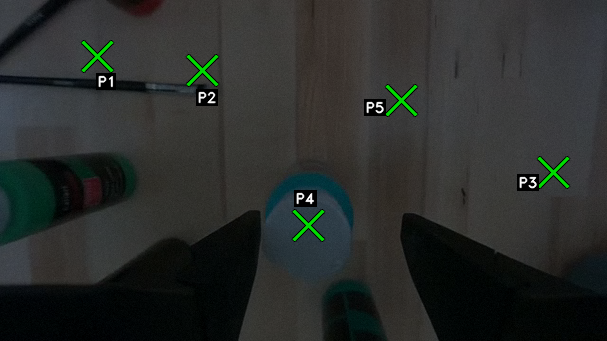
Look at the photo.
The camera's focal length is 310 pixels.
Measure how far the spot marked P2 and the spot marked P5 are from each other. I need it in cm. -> Approximately 12.0 cm.
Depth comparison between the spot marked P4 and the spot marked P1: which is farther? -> The spot marked P1.
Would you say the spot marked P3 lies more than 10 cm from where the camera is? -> Yes.
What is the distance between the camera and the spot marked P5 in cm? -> Approximately 18.1 cm.
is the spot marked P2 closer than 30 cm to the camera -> Yes.
